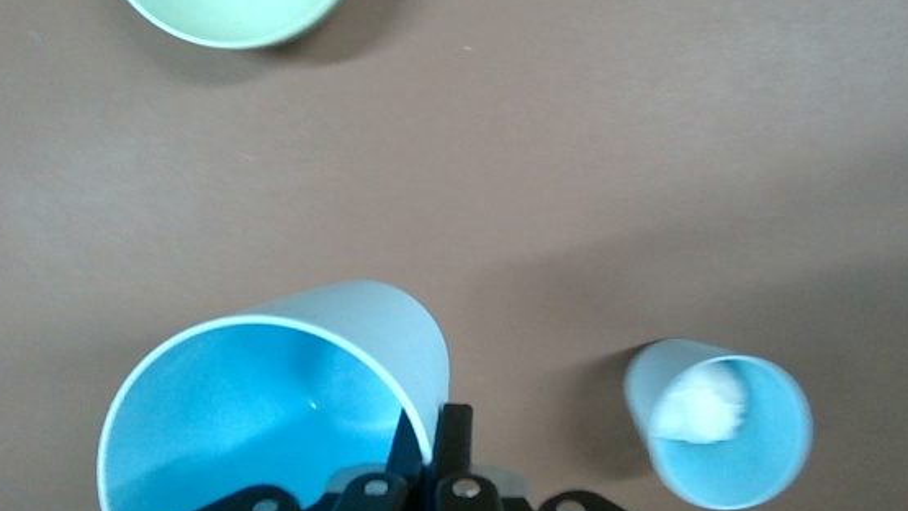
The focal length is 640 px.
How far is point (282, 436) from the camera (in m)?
0.19
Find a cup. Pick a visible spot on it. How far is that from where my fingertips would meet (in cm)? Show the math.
Where the fingertips would meet: at (436, 463), depth ≈ 16.4 cm
Cup: at (741, 470), depth ≈ 32.7 cm
Forward = object depth − fingertip depth = 32.7 − 16.4 = 16.3 cm
Right of the fingertips ≈ 14.8 cm
Down from the fingertips ≈ 6.6 cm
Straight-line distance = √(forward² + right² + down²) = √(16.3² + 14.8² + 6.6²) = 23.0 cm
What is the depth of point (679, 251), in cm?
38.1
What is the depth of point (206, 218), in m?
0.37
